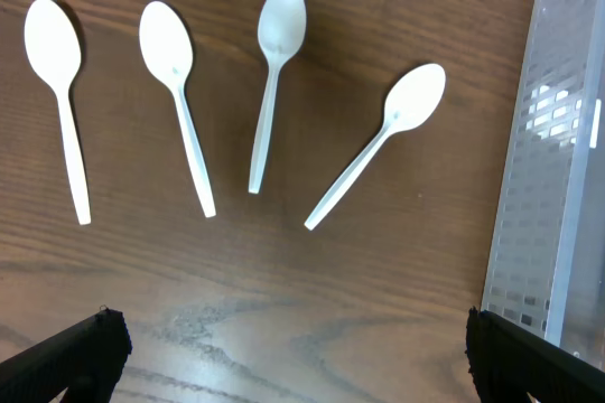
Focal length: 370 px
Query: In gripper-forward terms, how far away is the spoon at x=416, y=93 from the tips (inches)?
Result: 9.3 inches
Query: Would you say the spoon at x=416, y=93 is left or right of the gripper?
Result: right
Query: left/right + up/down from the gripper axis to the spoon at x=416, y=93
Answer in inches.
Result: right 4.0 inches, then up 0.9 inches
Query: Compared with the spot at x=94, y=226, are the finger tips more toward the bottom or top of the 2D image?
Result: bottom
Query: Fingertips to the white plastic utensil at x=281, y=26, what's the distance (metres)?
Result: 0.262 metres
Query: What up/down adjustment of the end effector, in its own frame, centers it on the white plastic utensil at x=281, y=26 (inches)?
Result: up 2.8 inches
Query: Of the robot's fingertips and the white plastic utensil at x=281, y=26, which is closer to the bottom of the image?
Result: the robot's fingertips
